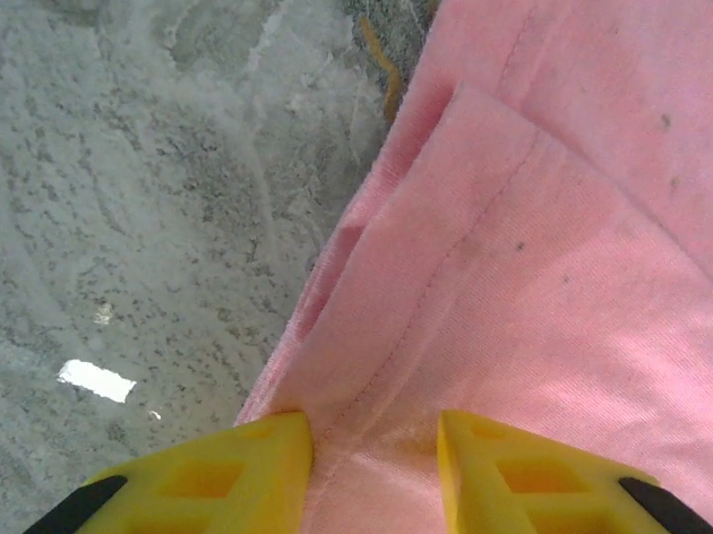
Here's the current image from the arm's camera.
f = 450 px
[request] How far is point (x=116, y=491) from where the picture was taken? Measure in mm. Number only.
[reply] 61
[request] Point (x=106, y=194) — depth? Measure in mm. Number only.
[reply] 78
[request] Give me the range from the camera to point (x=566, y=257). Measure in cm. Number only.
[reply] 9.2
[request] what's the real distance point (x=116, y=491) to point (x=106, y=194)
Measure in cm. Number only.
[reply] 4.8
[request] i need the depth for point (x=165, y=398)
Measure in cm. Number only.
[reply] 8.8
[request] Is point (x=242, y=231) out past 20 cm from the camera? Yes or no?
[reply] no
